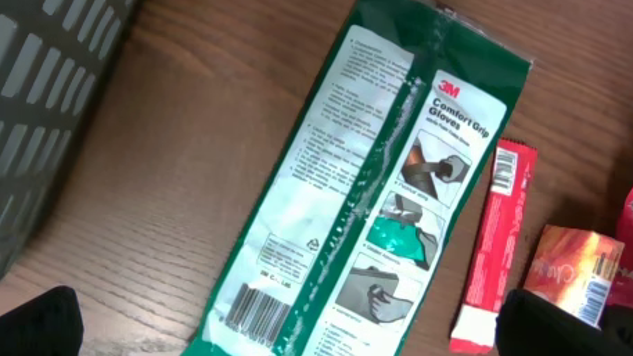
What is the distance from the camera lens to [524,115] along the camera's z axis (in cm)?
34.5

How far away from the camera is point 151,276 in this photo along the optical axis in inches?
12.19

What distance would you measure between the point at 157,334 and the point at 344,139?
0.616ft

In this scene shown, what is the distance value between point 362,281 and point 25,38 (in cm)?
24.3

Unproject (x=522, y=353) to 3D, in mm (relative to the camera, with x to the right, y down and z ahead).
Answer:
(40, 34, 91)

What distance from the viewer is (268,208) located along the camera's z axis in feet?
1.015

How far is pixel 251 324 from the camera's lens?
0.994 ft

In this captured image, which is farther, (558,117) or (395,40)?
(558,117)

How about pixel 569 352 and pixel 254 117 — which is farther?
pixel 254 117

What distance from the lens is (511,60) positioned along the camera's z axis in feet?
1.122

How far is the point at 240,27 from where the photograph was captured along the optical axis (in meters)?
0.315

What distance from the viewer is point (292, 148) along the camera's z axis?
1.023 feet

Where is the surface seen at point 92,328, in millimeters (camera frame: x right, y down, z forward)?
(-155, 104, 304)

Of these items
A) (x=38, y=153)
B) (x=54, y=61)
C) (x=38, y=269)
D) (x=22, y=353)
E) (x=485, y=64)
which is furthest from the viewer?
(x=485, y=64)

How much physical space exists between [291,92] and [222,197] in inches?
3.53

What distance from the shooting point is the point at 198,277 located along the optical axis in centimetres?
31.4

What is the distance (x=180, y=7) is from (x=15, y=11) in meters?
0.177

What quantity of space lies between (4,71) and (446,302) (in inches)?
12.03

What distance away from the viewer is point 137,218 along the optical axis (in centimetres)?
30.7

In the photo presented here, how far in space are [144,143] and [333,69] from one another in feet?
0.467

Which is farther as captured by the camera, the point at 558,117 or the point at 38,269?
the point at 558,117

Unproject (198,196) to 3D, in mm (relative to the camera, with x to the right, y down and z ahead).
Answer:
(-83, 13, 313)

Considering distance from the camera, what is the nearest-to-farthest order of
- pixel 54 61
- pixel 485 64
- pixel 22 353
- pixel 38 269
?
1. pixel 22 353
2. pixel 54 61
3. pixel 38 269
4. pixel 485 64
